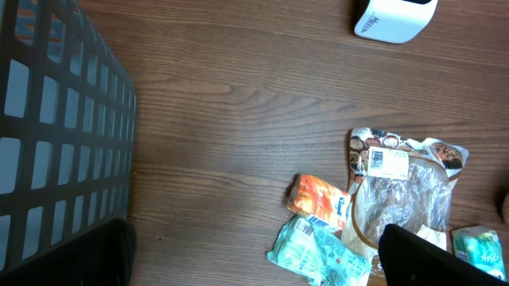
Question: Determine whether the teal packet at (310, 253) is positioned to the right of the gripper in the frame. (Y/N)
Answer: Y

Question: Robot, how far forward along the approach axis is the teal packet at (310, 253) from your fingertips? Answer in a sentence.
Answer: The axial distance from the jaws to the teal packet at (310, 253) is 16.8 centimeters.

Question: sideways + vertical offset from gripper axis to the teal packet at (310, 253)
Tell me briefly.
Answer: Move 7.2 centimeters right and 20.4 centimeters down.

